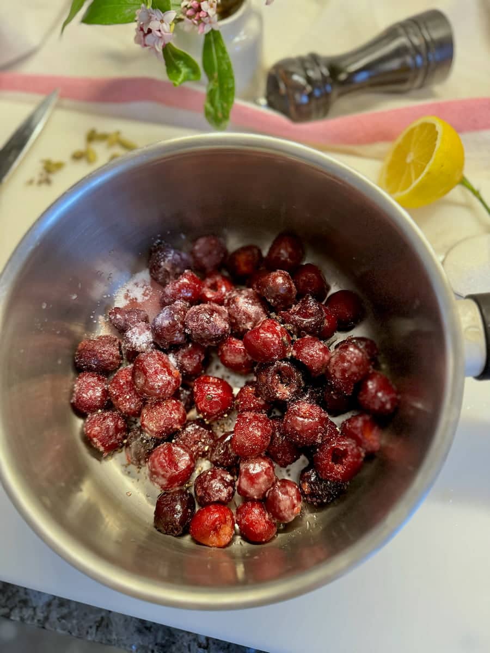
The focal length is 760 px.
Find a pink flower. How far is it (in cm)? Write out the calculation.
Position in the image: (153, 28)
Edge pixels: (152, 8), (157, 54)
Size in pixels = √((157 − 152)² + (54 − 8)²) = 46 px
Actual size ≈ 2.3 cm
Distance from the camera = focal length × actual size ÷ size in pixels = 760 × 2.3 ÷ 46 = 38.0 cm
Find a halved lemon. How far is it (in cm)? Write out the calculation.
Position in the image: (423, 162)
Edge pixels: (396, 200), (450, 125)
Size in pixels = √((450 − 396)² + (200 − 125)²) = 92 px
Actual size ≈ 5.4 cm
Distance from the camera = focal length × actual size ÷ size in pixels = 760 × 5.4 ÷ 92 = 44.6 cm
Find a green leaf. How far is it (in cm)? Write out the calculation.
Position in the image: (218, 80)
Edge pixels: (214, 29), (221, 128)
Size in pixels = √((221 − 214)² + (128 − 29)²) = 99 px
Actual size ≈ 5.6 cm
Distance from the camera = focal length × actual size ÷ size in pixels = 760 × 5.6 ÷ 99 = 43.0 cm
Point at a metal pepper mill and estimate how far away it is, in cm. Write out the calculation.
Position in the image: (363, 68)
Edge pixels: (267, 99), (451, 39)
Size in pixels = √((451 − 267)² + (99 − 39)²) = 194 px
Actual size ≈ 12.5 cm
Distance from the camera = focal length × actual size ÷ size in pixels = 760 × 12.5 ÷ 194 = 49.0 cm
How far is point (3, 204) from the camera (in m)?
0.49
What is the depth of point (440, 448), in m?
0.34
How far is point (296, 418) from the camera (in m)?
0.39
